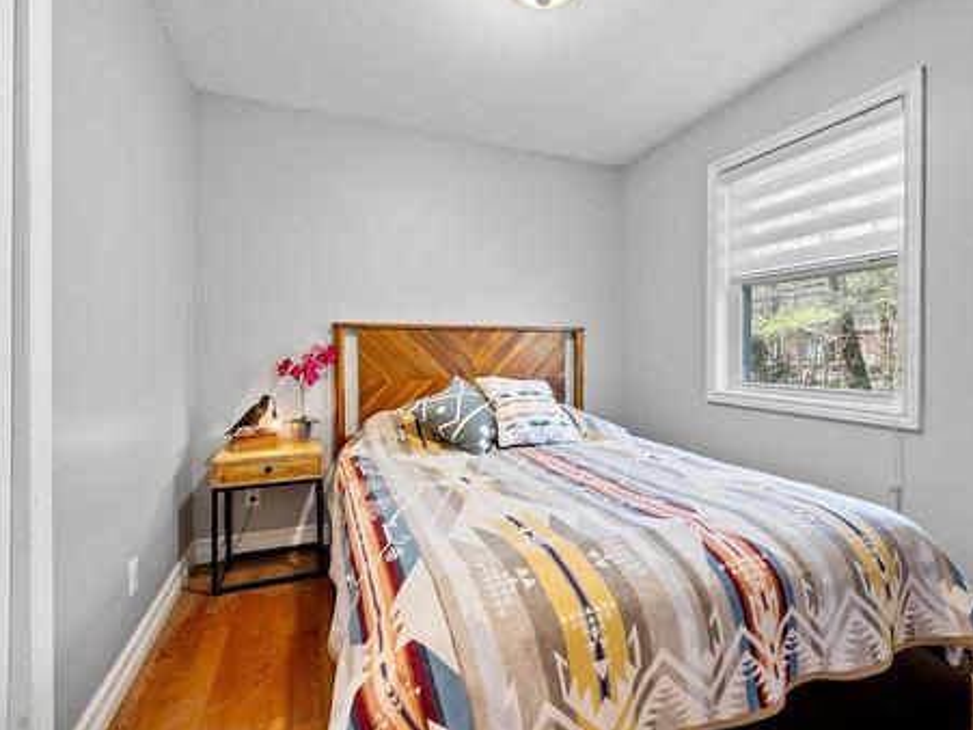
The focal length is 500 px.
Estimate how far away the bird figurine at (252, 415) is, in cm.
256.2
